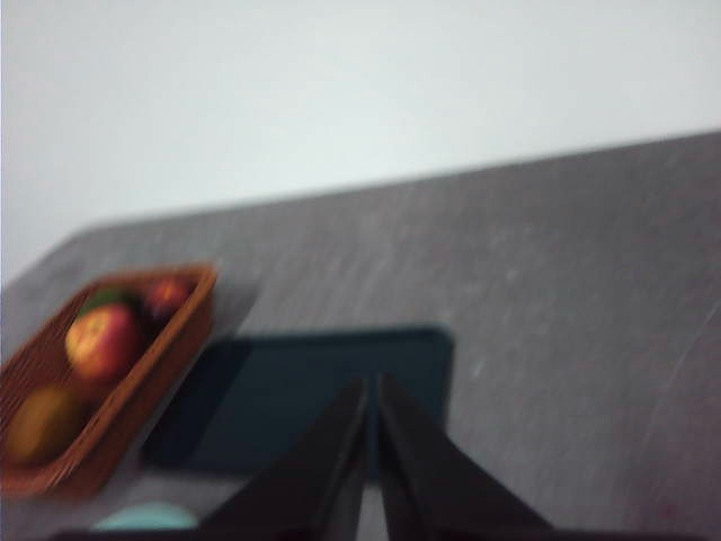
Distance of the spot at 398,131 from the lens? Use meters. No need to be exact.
0.74 meters
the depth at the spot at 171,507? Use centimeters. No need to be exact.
40 centimeters
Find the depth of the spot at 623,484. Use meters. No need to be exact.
0.32 meters
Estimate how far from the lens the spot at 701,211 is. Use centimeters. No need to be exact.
53 centimeters
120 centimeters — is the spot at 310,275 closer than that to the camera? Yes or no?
yes
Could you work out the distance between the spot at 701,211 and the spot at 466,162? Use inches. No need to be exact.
12 inches
